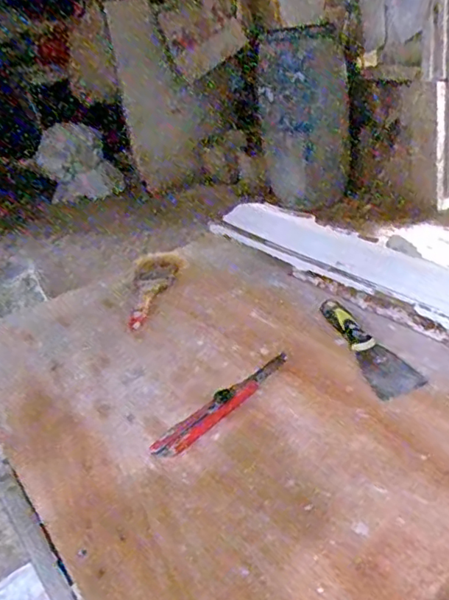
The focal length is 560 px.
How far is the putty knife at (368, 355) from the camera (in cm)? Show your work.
Edge pixels: (320, 304), (417, 388)
Actual size across the view ≈ 15.6 cm
Apparent size = √((417 - 320)² + (388 - 304)²) = 128 px
Depth = focal length × actual size / apparent size = 560 × 15.6 / 128 = 68.2 cm
